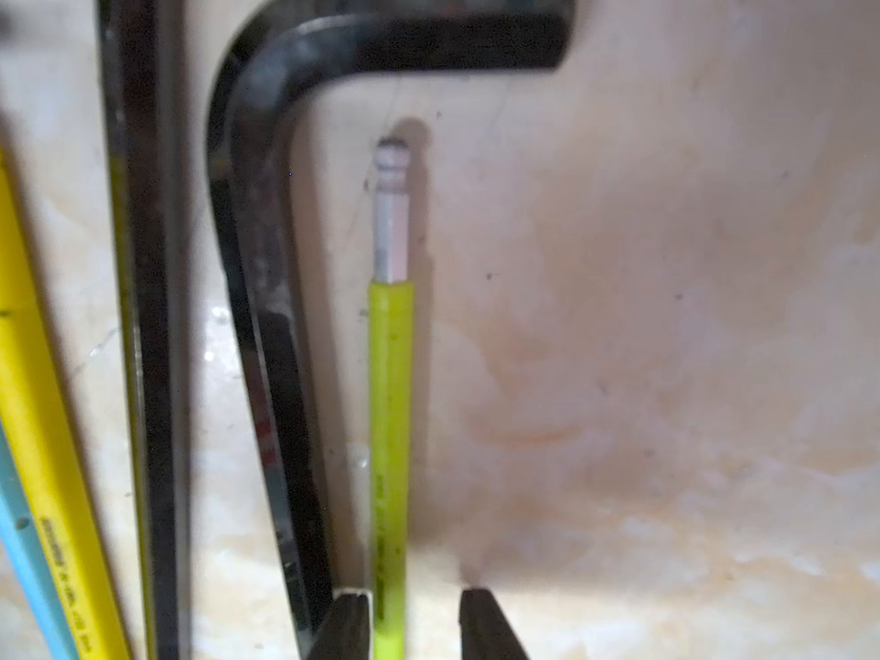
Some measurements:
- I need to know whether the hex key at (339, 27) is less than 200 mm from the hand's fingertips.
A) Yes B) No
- A)
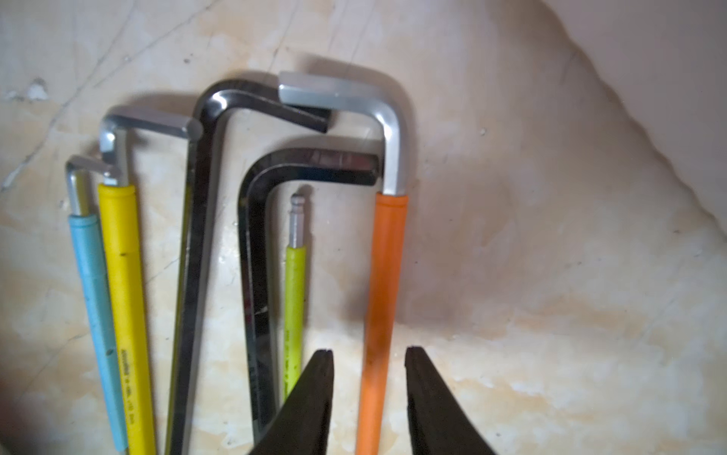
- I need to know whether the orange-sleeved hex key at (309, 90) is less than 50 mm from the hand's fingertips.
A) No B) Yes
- A)
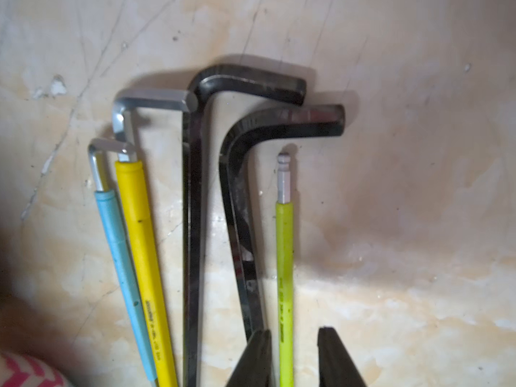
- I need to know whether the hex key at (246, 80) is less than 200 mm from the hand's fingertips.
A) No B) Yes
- B)
